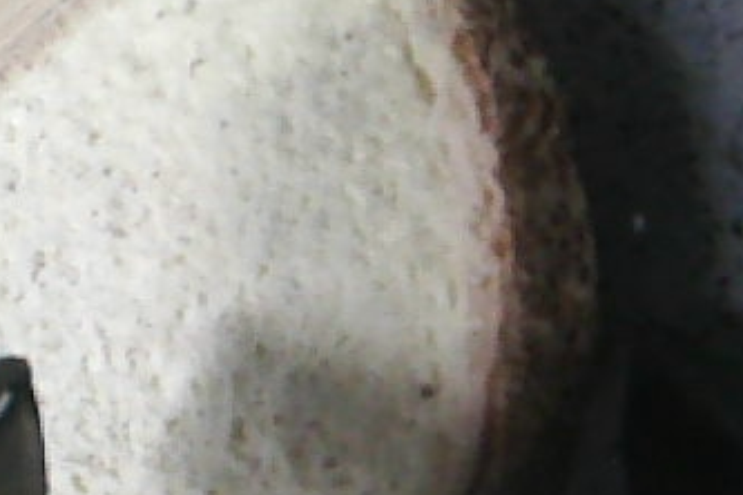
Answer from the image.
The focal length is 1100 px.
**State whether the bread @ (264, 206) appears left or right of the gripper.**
Left

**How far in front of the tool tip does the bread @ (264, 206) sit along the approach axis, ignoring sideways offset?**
Approx. 26 mm

